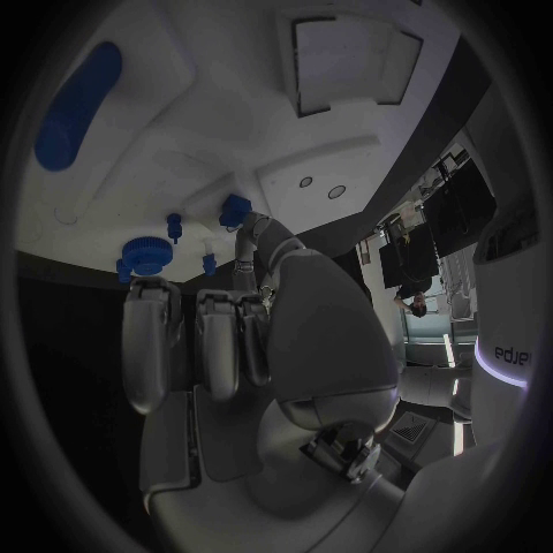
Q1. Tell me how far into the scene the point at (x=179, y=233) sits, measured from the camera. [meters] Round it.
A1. The point at (x=179, y=233) sits about 0.13 meters away.

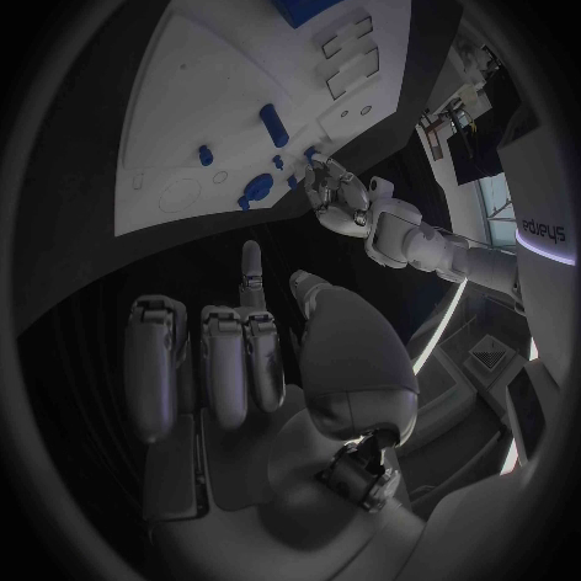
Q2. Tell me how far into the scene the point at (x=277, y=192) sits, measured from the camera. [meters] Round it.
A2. The point at (x=277, y=192) sits about 0.40 meters away.

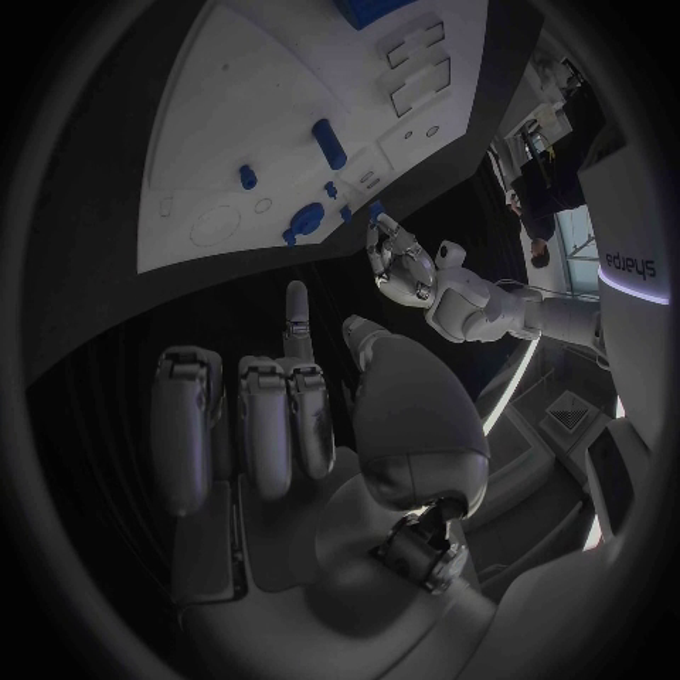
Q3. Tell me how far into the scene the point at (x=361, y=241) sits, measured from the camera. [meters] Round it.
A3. The point at (x=361, y=241) sits about 0.71 meters away.

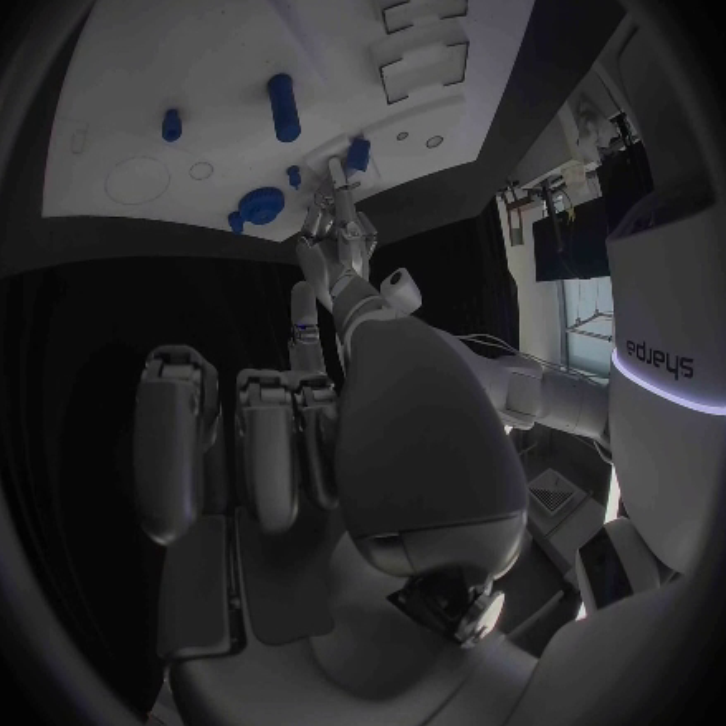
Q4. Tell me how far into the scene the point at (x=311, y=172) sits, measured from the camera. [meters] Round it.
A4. The point at (x=311, y=172) sits about 0.23 meters away.

